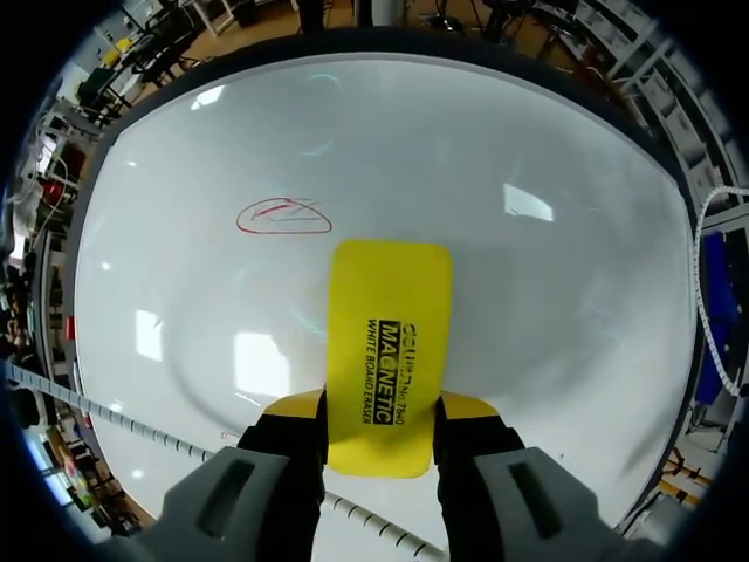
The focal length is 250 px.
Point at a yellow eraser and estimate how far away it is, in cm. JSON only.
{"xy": [389, 313], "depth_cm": 8.8}
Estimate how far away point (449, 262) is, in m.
0.091
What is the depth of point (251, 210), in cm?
12.8
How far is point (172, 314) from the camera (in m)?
0.126
